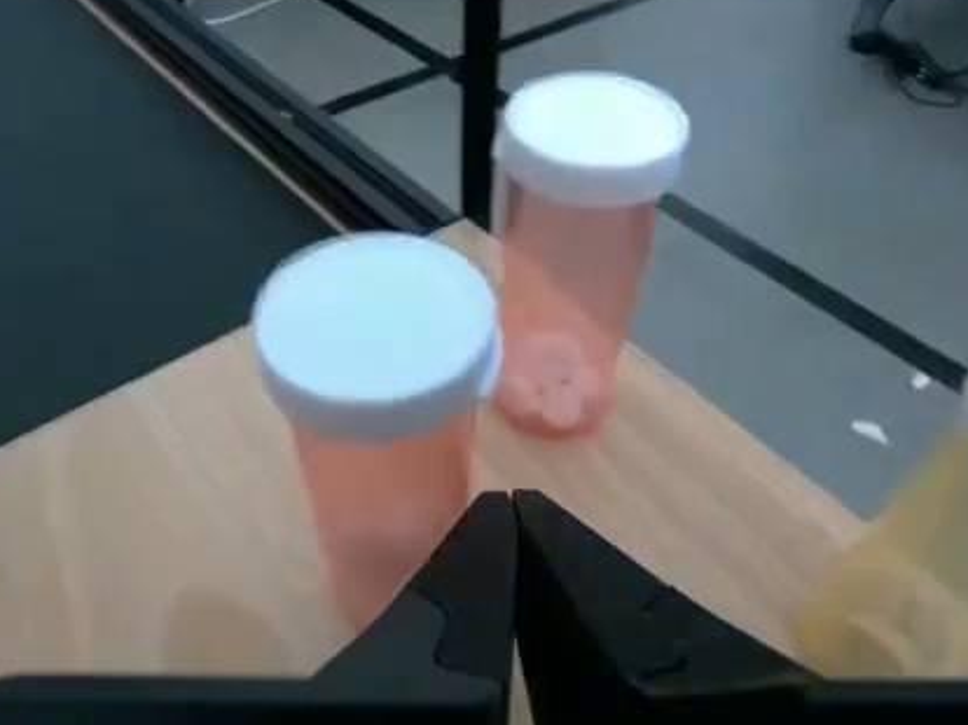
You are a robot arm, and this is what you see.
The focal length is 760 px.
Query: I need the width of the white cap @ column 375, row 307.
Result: Roughly 2.6 centimetres.
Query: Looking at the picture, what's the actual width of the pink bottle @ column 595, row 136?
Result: Roughly 2.4 centimetres.
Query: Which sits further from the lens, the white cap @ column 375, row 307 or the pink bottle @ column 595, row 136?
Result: The pink bottle.
